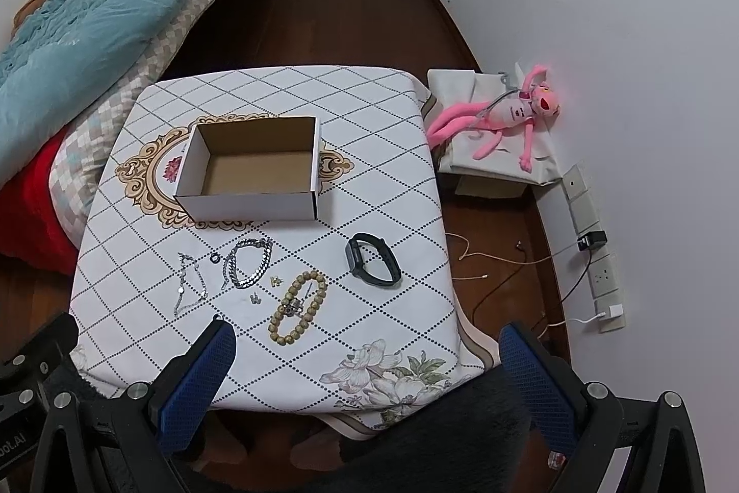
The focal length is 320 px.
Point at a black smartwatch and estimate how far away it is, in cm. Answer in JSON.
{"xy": [354, 250], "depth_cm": 37.1}
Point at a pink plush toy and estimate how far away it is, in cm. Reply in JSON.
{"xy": [535, 101], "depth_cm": 71.3}
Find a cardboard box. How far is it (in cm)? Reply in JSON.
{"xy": [240, 170], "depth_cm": 42.7}
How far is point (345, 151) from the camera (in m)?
0.460
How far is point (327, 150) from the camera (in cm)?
45.7
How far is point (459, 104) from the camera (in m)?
0.842
